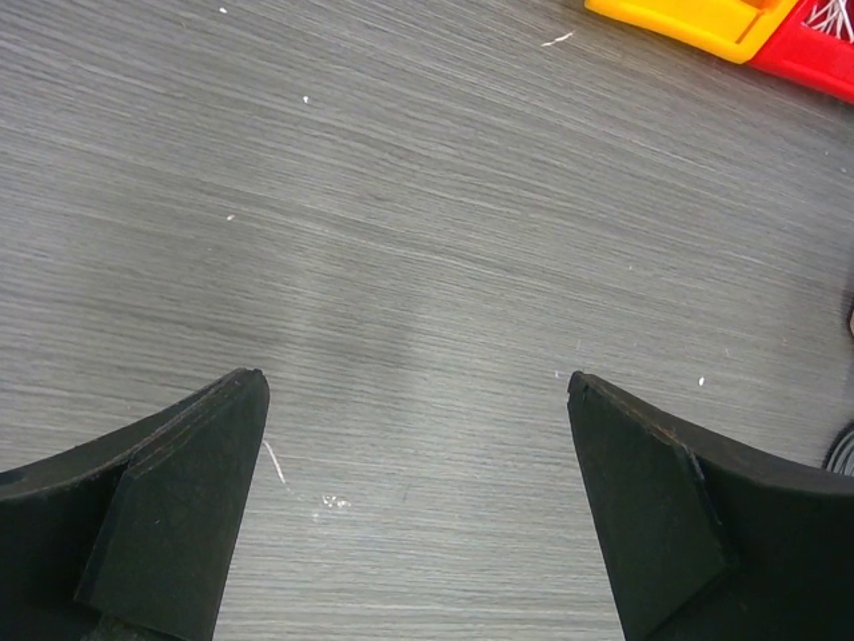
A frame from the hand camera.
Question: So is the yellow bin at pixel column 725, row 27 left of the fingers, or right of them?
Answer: right

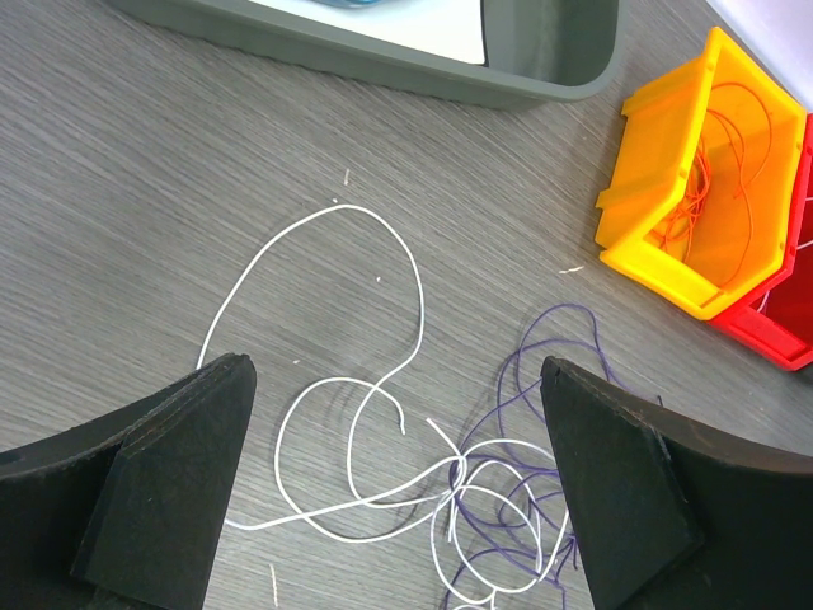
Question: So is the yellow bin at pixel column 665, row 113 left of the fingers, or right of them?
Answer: right

